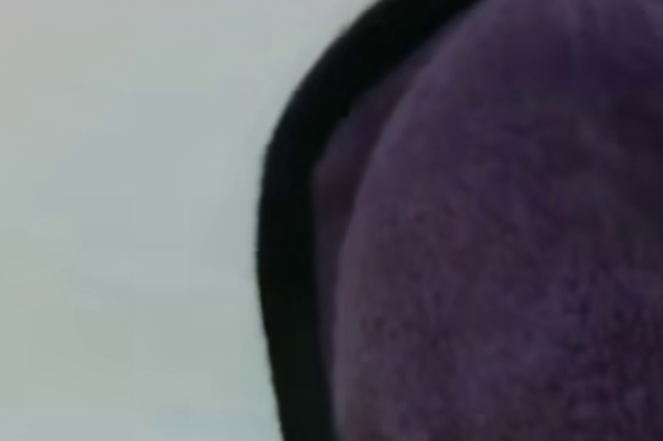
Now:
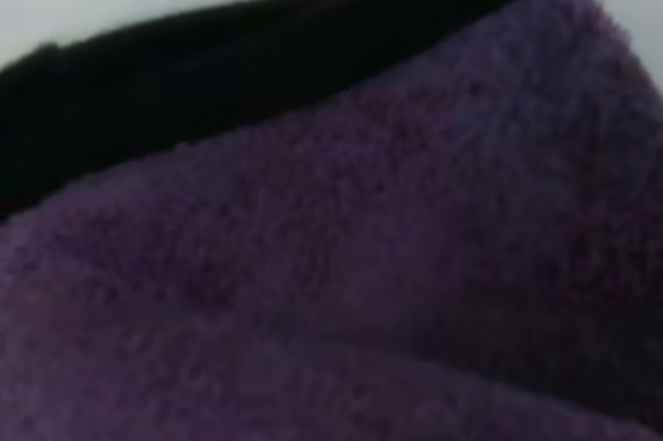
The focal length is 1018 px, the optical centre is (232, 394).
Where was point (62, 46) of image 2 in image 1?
out of view
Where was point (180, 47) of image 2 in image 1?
out of view
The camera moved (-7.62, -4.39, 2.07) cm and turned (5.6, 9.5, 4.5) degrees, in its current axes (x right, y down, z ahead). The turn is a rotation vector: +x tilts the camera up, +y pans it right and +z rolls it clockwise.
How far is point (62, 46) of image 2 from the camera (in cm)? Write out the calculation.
Same point in image 1: out of view, so can't triangulate
Depth by eye ≈ 12.9 cm
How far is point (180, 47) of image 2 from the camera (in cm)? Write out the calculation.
Same point in image 1: out of view, so can't triangulate
Depth by eye ≈ 12.7 cm
